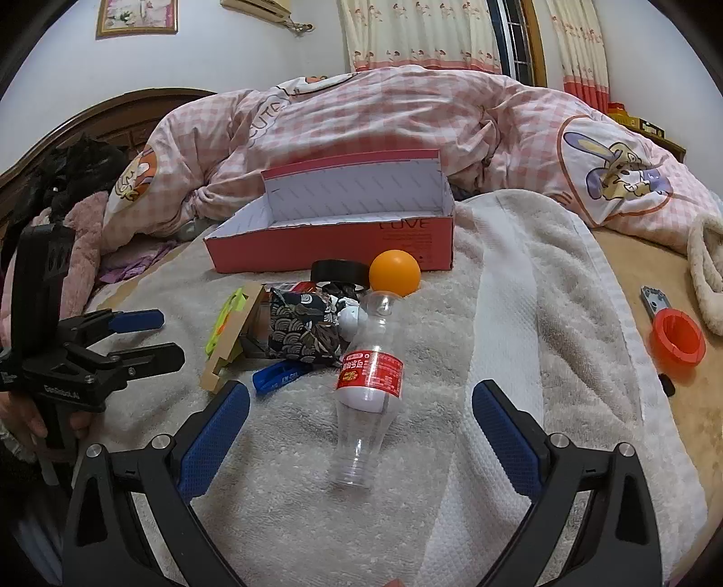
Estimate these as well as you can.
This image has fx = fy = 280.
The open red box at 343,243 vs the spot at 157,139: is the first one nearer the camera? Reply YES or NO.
YES
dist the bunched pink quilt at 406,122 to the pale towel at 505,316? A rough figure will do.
32 cm
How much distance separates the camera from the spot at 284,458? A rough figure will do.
12 cm
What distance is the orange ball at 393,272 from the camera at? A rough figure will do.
20 cm
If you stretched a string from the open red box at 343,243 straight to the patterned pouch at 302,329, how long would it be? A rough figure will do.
13 cm
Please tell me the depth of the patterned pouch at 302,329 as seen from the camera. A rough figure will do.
14 cm
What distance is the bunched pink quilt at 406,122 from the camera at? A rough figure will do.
34 cm
